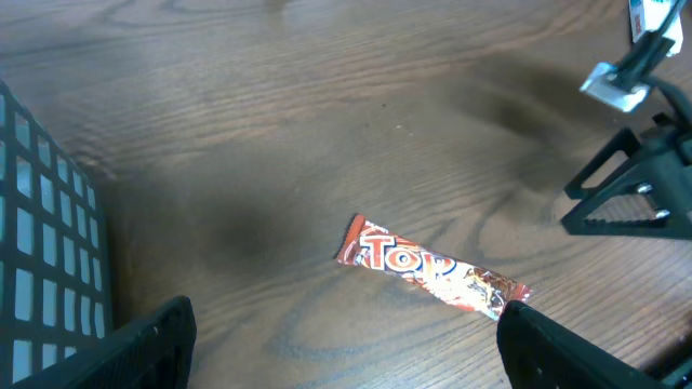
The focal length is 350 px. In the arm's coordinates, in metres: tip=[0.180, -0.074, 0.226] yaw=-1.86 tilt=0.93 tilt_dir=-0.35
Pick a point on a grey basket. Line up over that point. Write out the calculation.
Grey basket: pixel (56, 311)
Where the gripper would land: (323, 355)
Offset right in the picture ≈ -0.158 m
Offset up in the picture ≈ 0.016 m
Picture right, in the arm's axes = (cos(yaw), sin(yaw)) = (cos(-1.86), sin(-1.86)) = (-0.285, -0.958)
Picture up, in the arm's axes = (-sin(yaw), cos(yaw)) = (0.958, -0.285)
Move = offset right × picture right + offset up × picture up = -0.158 × (-0.285, -0.958) + 0.016 × (0.958, -0.285) = (0.060, 0.147) m
Target = tip + move = (0.180, -0.074) + (0.060, 0.147) = (0.240, 0.073) m
Length of the move = √(0.060² + 0.147²) = 0.159 m
Lined up to begin with (within 0.02 m)? 0.159 ≥ 0.02, so no
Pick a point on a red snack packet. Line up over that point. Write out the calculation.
Red snack packet: pixel (471, 287)
Where the gripper would land: (323, 355)
Offset right in the picture ≈ 0.143 m
Offset up in the picture ≈ 0.062 m
Picture right, in the arm's axes = (cos(yaw), sin(yaw)) = (cos(-1.86), sin(-1.86)) = (-0.285, -0.958)
Picture up, in the arm's axes = (-sin(yaw), cos(yaw)) = (0.958, -0.285)
Move = offset right × picture right + offset up × picture up = 0.143 × (-0.285, -0.958) + 0.062 × (0.958, -0.285) = (0.019, -0.155) m
Target = tip + move = (0.180, -0.074) + (0.019, -0.155) = (0.199, -0.229) m
Length of the move = √(0.019² + (-0.155)²) = 0.156 m
Lined up to begin with (within 0.02 m)? 0.156 ≥ 0.02, so no
